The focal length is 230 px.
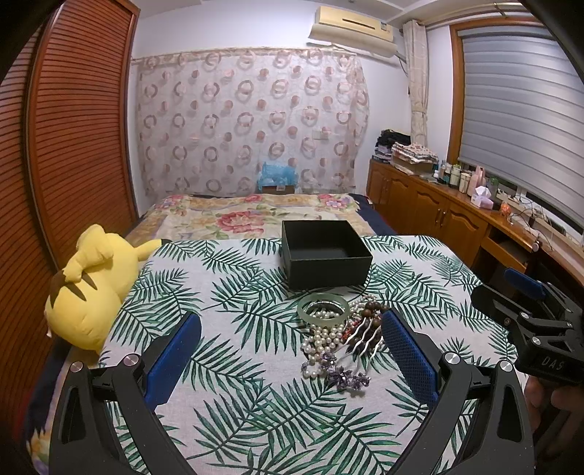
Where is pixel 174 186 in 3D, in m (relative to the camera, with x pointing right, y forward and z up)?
(-1.174, 1.972, 0.622)

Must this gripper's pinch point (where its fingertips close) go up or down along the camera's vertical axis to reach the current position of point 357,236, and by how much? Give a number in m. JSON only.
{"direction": "up", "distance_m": 0.056}

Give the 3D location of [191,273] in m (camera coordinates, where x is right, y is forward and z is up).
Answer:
(-0.172, 0.358, -0.043)

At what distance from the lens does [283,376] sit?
22.0cm

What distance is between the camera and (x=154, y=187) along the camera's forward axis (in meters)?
1.932

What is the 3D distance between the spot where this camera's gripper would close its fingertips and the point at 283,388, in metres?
0.139

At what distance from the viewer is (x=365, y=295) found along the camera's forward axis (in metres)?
0.339

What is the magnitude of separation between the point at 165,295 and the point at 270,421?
24.2 cm

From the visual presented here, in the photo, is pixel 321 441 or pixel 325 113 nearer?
pixel 321 441

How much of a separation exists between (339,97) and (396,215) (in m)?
1.264

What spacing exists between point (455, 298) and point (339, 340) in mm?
250

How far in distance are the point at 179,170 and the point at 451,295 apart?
2265 millimetres

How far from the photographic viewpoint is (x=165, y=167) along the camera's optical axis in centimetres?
185.5

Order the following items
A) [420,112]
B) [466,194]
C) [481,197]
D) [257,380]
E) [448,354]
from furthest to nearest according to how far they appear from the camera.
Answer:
[420,112] > [466,194] > [481,197] > [257,380] > [448,354]

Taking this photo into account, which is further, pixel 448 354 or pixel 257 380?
pixel 257 380

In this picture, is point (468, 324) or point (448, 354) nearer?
point (448, 354)

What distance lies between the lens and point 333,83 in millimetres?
1714

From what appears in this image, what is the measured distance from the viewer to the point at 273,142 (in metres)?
1.973

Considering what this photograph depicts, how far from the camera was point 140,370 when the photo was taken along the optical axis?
0.059 m

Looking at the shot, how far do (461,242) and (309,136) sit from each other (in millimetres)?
1621

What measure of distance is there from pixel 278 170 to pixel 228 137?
577 millimetres

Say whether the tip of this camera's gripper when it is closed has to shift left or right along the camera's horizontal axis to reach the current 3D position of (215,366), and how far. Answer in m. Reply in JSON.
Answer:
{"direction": "left", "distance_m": 0.087}

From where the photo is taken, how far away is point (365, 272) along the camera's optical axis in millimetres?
342

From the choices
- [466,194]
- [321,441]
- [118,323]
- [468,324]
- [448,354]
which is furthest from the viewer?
[466,194]

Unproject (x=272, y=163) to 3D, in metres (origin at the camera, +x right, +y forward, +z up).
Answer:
(-0.193, 2.073, 0.824)

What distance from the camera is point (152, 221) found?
1052 mm

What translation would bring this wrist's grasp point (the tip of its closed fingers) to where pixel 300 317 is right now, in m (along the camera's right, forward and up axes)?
(0.011, 0.149, -0.054)
